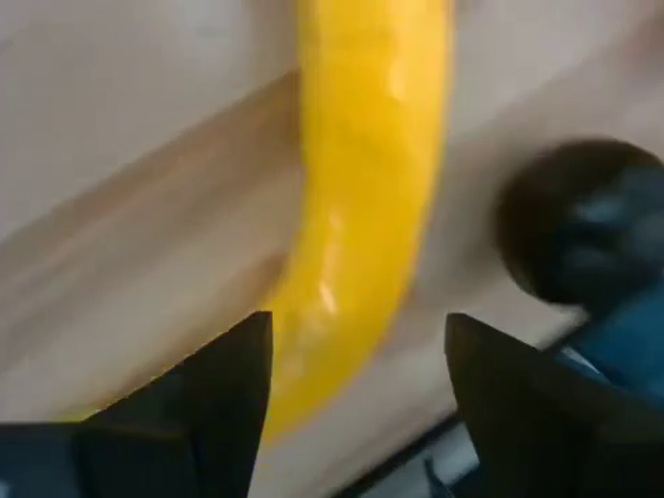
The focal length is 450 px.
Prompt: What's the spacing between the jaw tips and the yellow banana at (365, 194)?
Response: 3.3 cm

